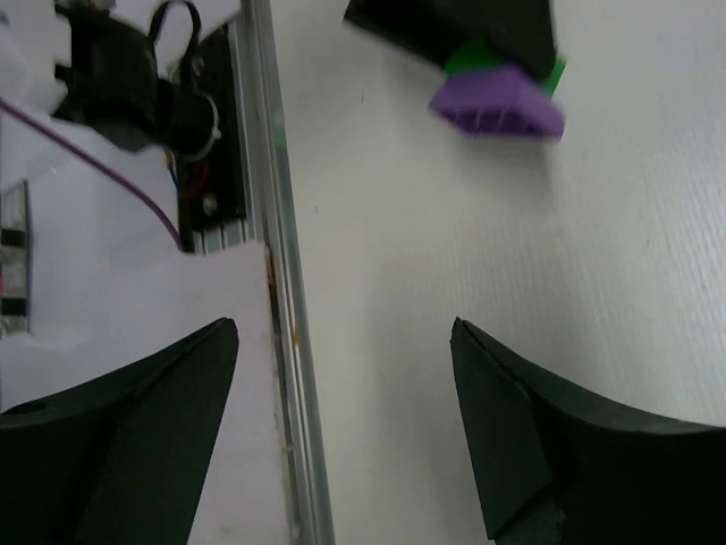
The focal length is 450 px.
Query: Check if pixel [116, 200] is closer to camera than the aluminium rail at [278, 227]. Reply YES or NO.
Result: NO
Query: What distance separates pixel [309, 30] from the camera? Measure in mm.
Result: 391 mm
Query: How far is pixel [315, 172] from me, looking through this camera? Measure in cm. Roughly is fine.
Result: 38 cm
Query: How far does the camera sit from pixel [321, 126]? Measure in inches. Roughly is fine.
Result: 15 in
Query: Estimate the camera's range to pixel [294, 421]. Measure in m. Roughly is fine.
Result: 0.37 m
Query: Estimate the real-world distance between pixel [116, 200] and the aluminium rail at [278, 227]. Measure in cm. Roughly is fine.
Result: 28 cm
